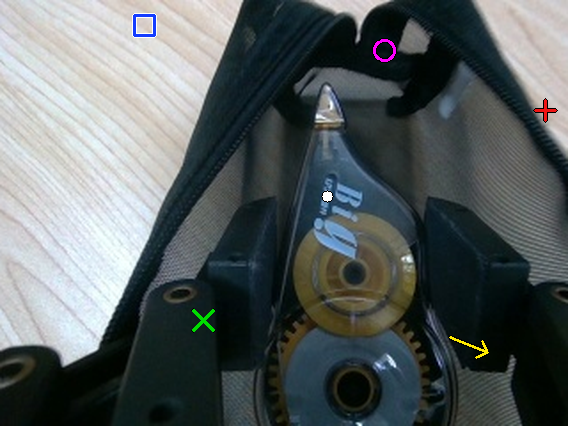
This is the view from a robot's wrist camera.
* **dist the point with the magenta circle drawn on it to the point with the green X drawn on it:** 13.0 centimeters
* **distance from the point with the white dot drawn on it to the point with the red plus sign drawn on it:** 12.0 centimeters
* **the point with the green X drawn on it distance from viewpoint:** 6.4 centimeters
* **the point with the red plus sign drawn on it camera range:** 15.1 centimeters
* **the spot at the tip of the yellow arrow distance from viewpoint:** 7.3 centimeters
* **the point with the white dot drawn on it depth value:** 9.3 centimeters
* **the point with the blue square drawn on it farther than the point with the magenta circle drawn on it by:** 3.0 centimeters
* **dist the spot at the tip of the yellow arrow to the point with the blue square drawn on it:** 18.7 centimeters
